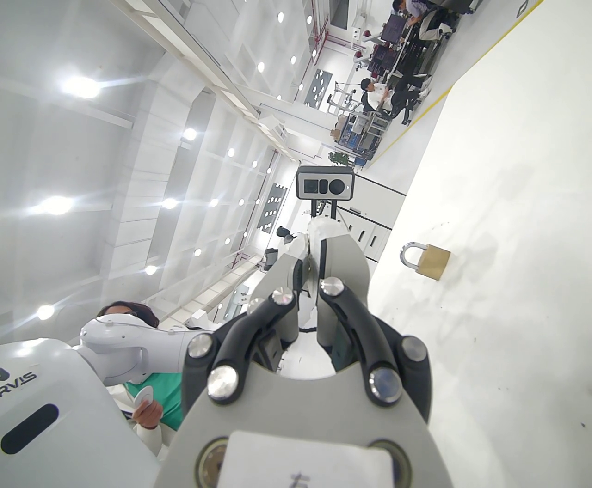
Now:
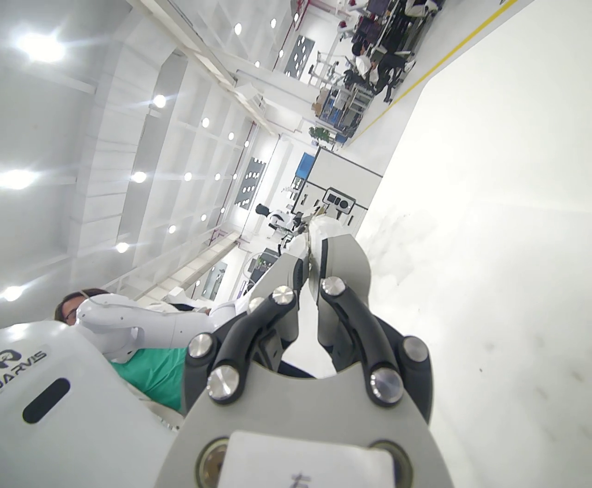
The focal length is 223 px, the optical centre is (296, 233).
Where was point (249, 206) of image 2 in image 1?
[270, 229]
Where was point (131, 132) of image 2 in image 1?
[163, 163]
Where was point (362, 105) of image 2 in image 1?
[381, 129]
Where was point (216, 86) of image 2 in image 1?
[241, 119]
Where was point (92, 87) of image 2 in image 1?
[129, 122]
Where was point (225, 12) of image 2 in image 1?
[249, 52]
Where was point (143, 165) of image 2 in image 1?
[174, 192]
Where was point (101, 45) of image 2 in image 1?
[137, 85]
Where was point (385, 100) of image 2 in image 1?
[404, 122]
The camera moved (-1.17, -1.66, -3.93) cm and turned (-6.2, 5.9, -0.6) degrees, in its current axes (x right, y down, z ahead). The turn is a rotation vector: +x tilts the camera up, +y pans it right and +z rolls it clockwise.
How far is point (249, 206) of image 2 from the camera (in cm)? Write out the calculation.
Same point in image 1: (270, 229)
Lens distortion: small
Corrected for the turn = (270, 229) rotated by (6.2, -5.9, 0.6) degrees = (246, 204)
Parallax in x = 246 - 249 = -3 px, too small to triangulate
Depth ≈ 668.1 cm
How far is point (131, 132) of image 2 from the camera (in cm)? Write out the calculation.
Same point in image 1: (163, 163)
Lens distortion: too large to triangulate
Depth ≈ 313.2 cm
